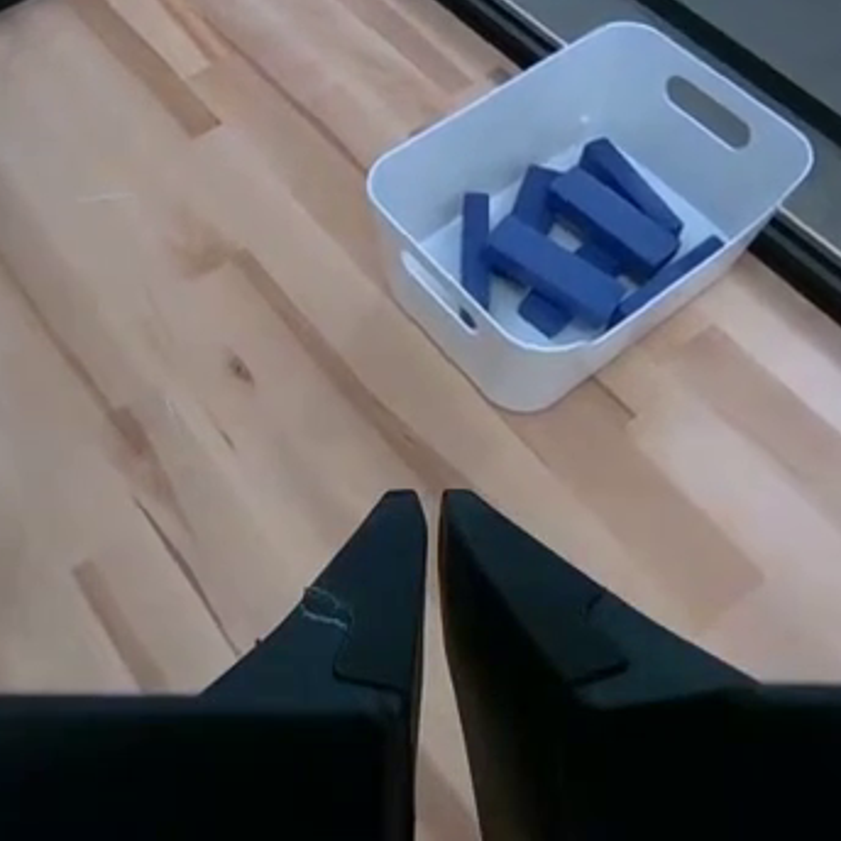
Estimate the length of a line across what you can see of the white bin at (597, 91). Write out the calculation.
Physical size: about 20.6 cm
Edges: (416, 320), (726, 81)
Size in the image = sqrt((726 - 416)^2 + (320 - 81)^2) = 391 px
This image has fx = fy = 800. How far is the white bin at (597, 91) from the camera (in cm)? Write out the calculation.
Depth = focal length * physical size / size in the image = 800 * 20.6 / 391 = 42.1 cm
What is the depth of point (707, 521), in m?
0.39
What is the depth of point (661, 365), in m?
0.43
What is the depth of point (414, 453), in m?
0.41
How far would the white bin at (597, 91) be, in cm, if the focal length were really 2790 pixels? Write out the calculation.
Depth = focal length * physical size / size in the image = 2790 * 20.6 / 391 = 147.0 cm
